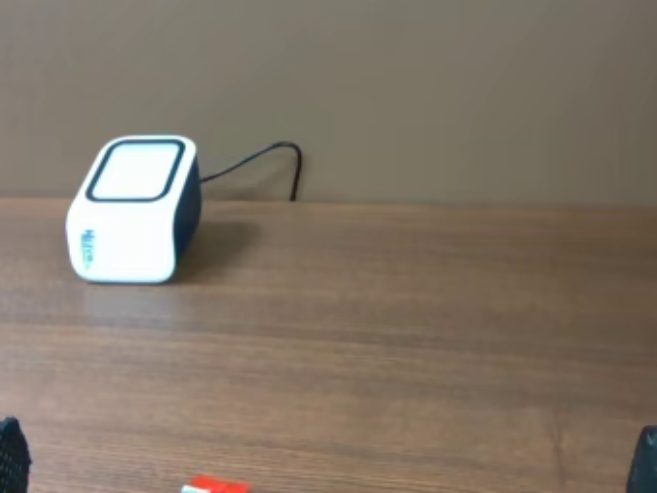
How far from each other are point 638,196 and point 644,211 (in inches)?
0.71

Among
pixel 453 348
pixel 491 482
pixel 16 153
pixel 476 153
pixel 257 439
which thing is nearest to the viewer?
pixel 491 482

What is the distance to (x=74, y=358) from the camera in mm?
428

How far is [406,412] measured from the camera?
369 mm

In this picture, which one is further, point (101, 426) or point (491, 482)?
point (101, 426)

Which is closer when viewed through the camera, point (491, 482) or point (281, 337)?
point (491, 482)

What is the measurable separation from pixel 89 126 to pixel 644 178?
552 mm

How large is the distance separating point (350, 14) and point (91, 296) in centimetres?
32.7

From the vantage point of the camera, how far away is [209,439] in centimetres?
35.5

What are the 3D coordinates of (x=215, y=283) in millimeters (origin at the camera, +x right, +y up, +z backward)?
(-91, -29, -506)

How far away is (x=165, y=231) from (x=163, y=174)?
60 millimetres

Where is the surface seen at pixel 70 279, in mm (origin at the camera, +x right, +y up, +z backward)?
(-215, -27, -523)

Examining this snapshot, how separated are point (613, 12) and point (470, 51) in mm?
121

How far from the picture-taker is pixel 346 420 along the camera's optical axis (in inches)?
14.36

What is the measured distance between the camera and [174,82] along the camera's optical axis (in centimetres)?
60.9

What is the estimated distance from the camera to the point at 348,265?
1.712 feet

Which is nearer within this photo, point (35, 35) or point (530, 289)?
point (530, 289)

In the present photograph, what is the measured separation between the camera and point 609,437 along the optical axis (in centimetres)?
34.4

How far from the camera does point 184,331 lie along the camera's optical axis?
0.45 m

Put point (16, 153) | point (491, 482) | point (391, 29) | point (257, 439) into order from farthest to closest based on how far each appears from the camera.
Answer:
point (16, 153), point (391, 29), point (257, 439), point (491, 482)

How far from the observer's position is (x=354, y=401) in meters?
0.38

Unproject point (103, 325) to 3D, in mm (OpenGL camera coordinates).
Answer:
(-164, -58, -460)

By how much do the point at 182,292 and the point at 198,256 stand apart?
0.06 metres
